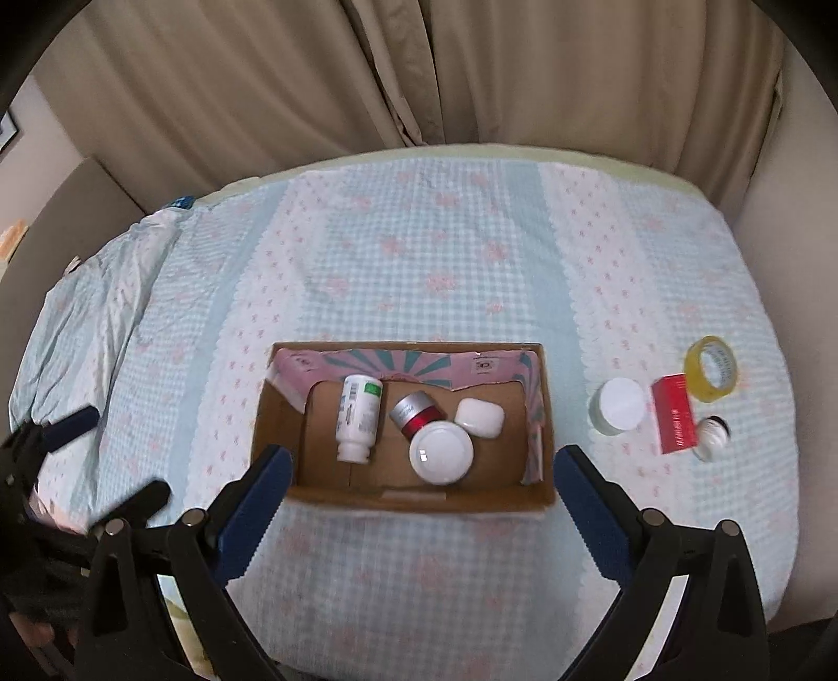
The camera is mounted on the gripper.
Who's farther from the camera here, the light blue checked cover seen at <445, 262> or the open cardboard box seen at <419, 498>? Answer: The light blue checked cover
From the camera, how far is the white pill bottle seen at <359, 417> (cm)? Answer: 36.1 cm
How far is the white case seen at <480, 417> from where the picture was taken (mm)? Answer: 366 mm
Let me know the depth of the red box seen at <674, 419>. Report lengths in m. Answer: 0.301 m
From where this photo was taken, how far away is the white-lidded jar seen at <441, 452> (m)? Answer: 0.325 m
